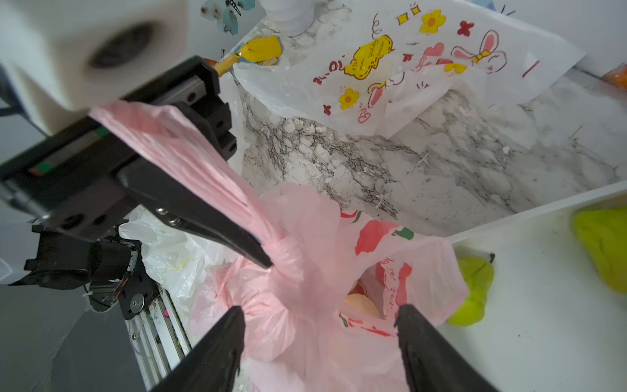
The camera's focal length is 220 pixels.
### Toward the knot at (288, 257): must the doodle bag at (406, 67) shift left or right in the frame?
Left

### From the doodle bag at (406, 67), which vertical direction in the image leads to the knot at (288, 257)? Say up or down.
Down

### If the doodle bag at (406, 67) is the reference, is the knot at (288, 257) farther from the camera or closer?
Closer

